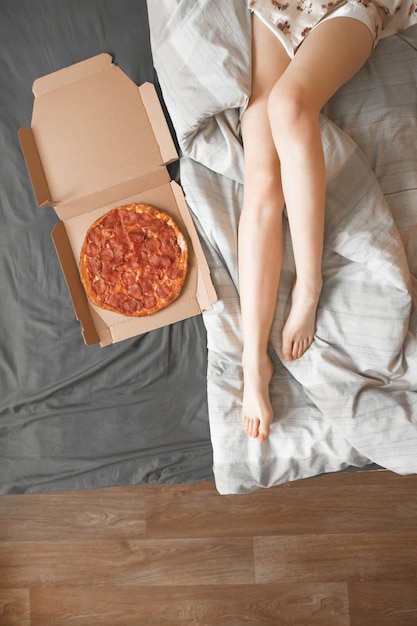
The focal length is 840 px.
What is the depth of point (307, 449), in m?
1.828
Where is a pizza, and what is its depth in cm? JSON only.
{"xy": [134, 260], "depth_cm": 194.6}
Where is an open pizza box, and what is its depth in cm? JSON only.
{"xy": [107, 174], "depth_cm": 197.7}
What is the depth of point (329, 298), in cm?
186.2
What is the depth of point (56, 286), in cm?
198.5
